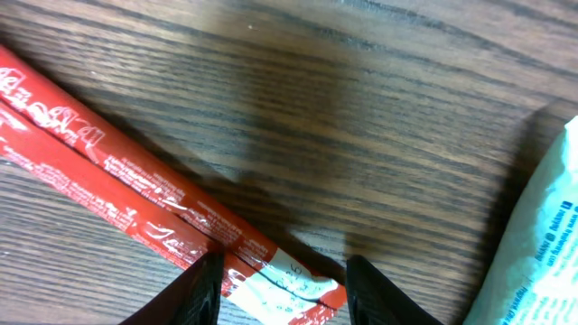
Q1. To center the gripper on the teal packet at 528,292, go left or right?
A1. right

